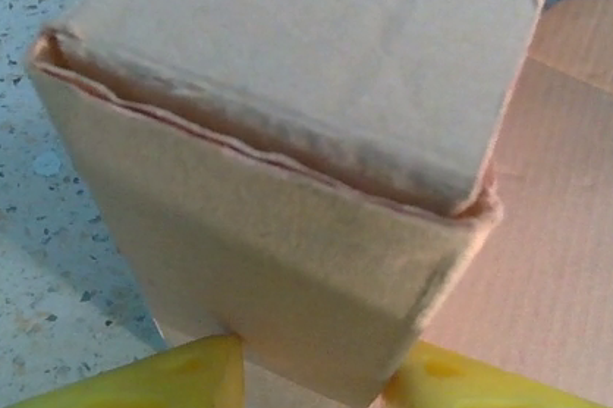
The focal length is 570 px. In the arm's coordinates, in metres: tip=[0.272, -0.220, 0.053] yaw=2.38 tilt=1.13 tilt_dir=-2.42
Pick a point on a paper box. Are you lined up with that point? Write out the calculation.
Paper box: at (276, 90)
Going straight down, the gripper lands at: (311, 369)
Offset right in the picture ≈ -0.014 m
Offset up in the picture ≈ 0.003 m
Picture right, in the arm's axes = (cos(yaw), sin(yaw)) = (cos(2.38), sin(2.38)) = (-0.724, 0.690)
Picture up, in the arm's axes = (-sin(yaw), cos(yaw)) = (-0.690, -0.724)
Move = offset right × picture right + offset up × picture up = -0.014 × (-0.724, 0.690) + 0.003 × (-0.690, -0.724) = (0.008, -0.012) m
Target = tip + move = (0.272, -0.220) + (0.008, -0.012) = (0.280, -0.232) m
Length of the move = √(0.008² + (-0.012)²) = 0.014 m
Lined up (within 0.02 m)? 0.014 < 0.02, so yes
